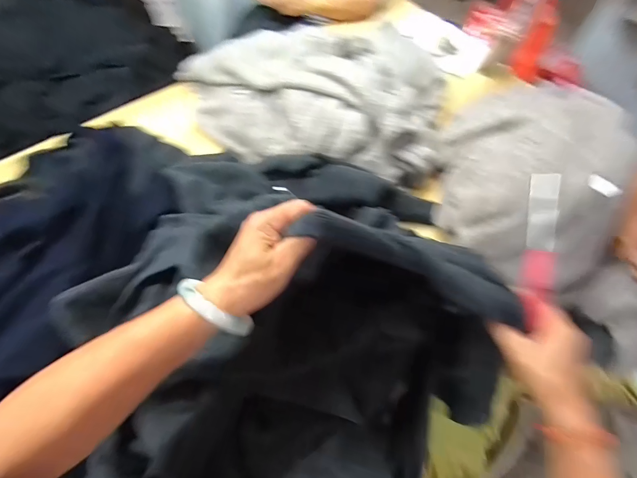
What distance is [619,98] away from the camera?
4.223 feet

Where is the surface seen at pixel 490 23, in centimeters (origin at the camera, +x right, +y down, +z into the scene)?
(58.1, -72.8, 101.0)

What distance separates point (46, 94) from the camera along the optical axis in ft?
3.817

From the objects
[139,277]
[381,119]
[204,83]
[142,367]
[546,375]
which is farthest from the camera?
[204,83]

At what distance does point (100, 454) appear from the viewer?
37.1 cm

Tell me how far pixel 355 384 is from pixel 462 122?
2.130 ft

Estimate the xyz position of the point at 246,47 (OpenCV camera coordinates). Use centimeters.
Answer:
(-17.5, -46.6, 72.6)

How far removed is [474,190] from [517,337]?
375mm

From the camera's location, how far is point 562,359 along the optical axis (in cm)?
31.1

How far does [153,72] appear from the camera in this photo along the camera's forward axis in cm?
141.2

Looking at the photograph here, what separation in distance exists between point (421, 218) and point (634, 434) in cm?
95.5

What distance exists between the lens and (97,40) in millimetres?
1251

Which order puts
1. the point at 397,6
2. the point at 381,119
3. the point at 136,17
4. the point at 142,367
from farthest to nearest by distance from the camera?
the point at 136,17
the point at 397,6
the point at 381,119
the point at 142,367

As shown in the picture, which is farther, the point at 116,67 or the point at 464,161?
the point at 116,67

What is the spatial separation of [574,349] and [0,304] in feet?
2.165

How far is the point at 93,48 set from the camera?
4.099 feet

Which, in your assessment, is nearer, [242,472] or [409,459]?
[242,472]

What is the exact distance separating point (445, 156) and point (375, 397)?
1.833ft

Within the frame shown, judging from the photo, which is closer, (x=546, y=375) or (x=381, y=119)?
(x=546, y=375)

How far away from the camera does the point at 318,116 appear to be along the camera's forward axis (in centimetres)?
63.5

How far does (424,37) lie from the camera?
977mm

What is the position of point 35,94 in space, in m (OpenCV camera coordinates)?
(-1.091, -0.561, 1.153)

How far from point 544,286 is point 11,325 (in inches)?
24.57
